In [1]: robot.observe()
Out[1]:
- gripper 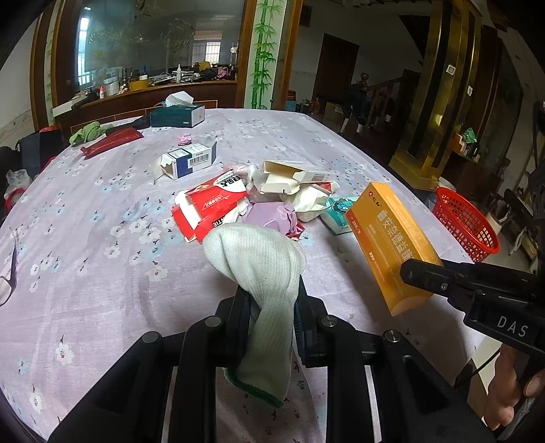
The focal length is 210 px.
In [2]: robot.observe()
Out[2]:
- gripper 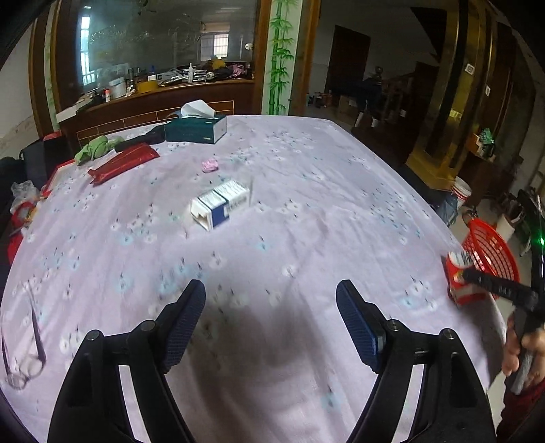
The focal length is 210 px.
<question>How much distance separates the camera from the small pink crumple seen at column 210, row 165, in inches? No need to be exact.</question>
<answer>14 inches</answer>
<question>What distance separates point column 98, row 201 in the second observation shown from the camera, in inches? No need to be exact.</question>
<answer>12 inches</answer>
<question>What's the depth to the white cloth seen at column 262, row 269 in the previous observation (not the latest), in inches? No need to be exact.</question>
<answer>4 inches</answer>
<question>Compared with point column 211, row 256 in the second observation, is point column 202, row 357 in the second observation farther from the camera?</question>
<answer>no</answer>
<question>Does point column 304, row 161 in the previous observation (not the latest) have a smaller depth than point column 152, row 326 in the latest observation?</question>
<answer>no</answer>
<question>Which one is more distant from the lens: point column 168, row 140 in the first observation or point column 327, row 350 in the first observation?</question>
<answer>point column 168, row 140 in the first observation</answer>
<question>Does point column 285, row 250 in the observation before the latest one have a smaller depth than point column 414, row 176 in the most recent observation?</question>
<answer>yes</answer>
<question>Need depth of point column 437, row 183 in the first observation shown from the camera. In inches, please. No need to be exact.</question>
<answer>69 inches</answer>
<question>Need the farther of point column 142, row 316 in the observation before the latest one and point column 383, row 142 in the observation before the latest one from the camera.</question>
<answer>point column 383, row 142 in the observation before the latest one</answer>
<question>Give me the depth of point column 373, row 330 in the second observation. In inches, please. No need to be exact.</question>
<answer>3 inches</answer>
